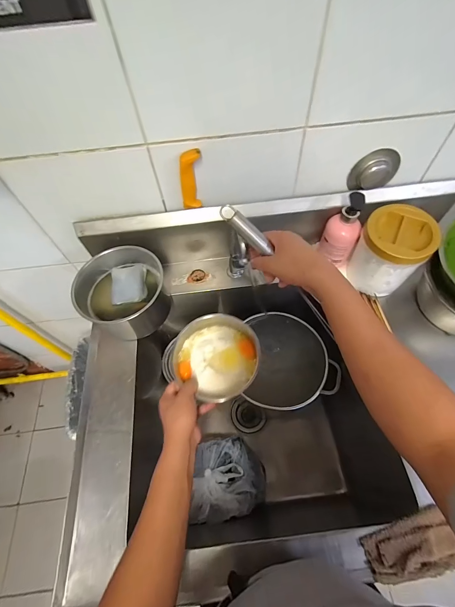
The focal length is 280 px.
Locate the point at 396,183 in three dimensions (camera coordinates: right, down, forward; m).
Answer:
(0.405, -0.287, 0.668)

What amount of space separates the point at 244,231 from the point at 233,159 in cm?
26.2

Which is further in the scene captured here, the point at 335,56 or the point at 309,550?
the point at 335,56

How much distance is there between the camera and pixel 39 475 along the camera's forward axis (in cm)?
142.7

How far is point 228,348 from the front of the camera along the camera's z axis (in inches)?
22.78

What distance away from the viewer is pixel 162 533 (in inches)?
14.15

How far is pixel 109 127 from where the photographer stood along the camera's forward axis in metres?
0.509

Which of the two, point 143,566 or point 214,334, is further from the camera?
point 214,334

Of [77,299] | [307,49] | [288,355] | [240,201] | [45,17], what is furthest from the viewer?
[288,355]

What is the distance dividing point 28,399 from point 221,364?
1.540 meters

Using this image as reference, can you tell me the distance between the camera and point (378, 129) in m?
0.567

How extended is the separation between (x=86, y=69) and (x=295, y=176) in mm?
422

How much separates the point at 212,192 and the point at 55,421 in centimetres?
157.8

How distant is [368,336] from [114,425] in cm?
51.9

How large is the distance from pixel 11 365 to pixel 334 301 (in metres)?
1.541

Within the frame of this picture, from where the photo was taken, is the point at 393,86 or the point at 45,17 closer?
the point at 45,17

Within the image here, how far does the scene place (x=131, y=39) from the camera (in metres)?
0.410

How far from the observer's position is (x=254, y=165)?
23.84 inches

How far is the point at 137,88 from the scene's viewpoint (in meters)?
0.456

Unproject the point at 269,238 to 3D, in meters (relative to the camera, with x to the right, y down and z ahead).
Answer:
(0.065, -0.100, 0.432)

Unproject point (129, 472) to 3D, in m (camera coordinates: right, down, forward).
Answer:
(-0.189, 0.325, 0.536)

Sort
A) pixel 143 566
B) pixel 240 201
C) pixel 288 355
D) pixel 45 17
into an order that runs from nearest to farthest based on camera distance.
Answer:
1. pixel 143 566
2. pixel 45 17
3. pixel 240 201
4. pixel 288 355

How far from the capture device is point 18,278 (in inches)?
34.81
